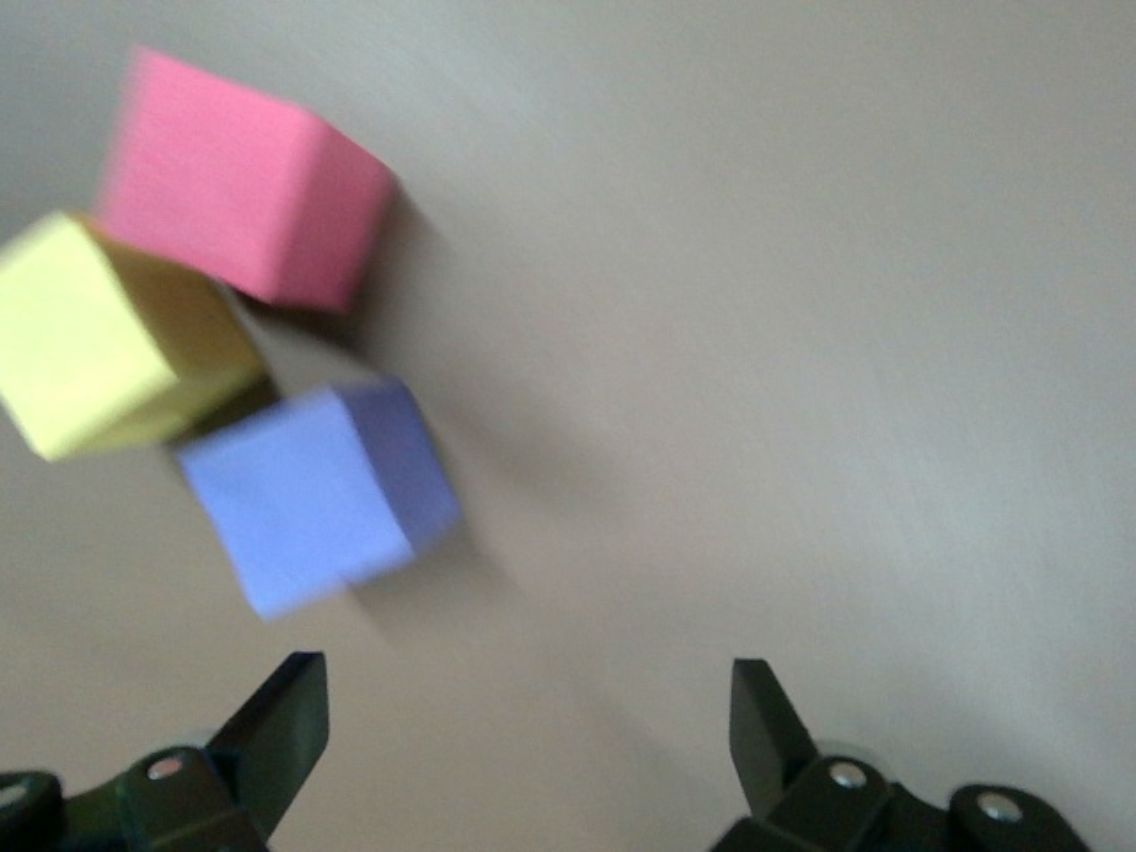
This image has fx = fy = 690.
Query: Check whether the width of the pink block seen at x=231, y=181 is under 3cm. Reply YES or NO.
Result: NO
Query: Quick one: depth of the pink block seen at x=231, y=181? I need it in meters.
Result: 0.213
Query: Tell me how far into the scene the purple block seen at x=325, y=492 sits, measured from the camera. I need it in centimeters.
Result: 22.5
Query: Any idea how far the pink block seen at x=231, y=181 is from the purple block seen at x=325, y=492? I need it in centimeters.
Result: 10.2
